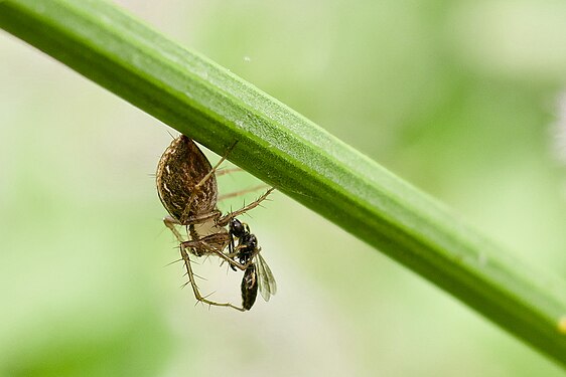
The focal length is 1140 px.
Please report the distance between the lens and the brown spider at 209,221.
It's roughly 7 cm from the lens.
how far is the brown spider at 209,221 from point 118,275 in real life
I'd say 1 cm.
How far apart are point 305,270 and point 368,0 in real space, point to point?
The distance is about 2 cm.
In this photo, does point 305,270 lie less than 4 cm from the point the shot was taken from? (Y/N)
N.
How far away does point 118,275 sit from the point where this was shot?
Looks like 8 cm.
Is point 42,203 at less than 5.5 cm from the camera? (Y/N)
N.
